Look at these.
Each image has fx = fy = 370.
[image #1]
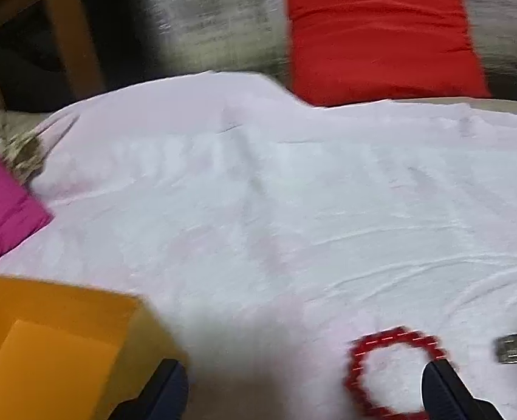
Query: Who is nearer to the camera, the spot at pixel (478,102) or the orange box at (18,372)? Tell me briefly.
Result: The orange box at (18,372), I think.
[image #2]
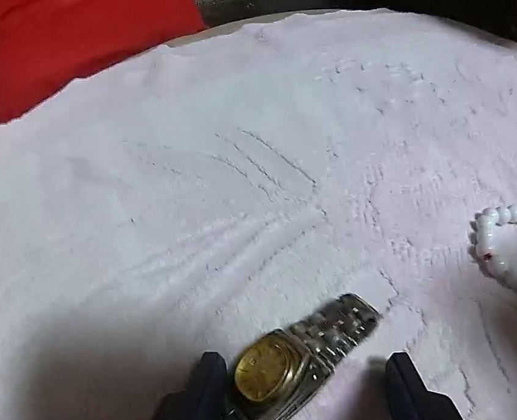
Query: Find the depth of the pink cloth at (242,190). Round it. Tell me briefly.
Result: Maybe 0.19 meters.
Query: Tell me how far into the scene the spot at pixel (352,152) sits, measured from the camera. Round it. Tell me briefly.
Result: Its depth is about 0.21 meters.
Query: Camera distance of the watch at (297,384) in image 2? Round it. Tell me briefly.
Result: Somewhere near 0.11 meters.
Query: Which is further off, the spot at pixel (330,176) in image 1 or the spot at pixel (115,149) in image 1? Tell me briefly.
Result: The more distant is the spot at pixel (115,149) in image 1.
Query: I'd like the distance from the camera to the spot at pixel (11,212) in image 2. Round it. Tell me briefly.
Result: About 0.23 meters from the camera.
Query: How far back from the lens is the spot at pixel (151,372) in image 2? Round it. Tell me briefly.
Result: I'd estimate 0.12 meters.
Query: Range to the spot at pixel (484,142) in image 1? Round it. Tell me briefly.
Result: It's about 0.38 meters away.
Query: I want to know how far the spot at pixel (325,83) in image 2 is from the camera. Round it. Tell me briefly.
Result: Roughly 0.28 meters.
